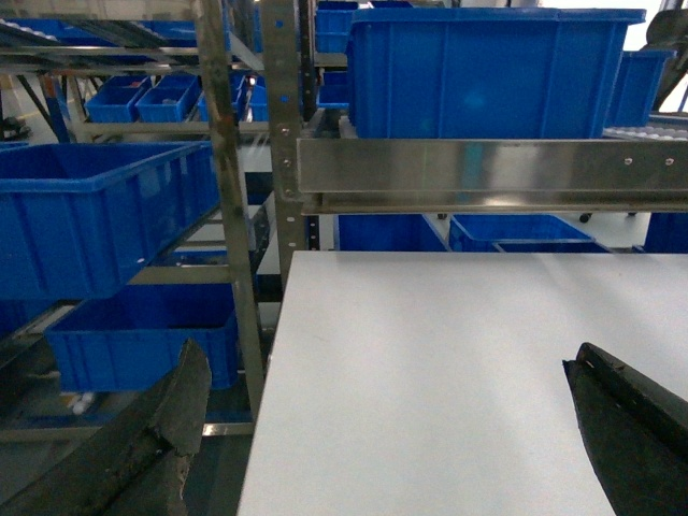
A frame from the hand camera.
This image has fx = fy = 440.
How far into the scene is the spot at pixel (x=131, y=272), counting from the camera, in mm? 687 mm
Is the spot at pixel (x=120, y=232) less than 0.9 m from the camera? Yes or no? Yes
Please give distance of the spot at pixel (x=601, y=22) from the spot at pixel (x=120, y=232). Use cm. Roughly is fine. 69 cm
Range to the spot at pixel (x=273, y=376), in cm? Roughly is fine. 44 cm
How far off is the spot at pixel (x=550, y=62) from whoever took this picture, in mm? 530 mm
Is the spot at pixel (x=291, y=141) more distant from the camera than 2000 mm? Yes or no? No
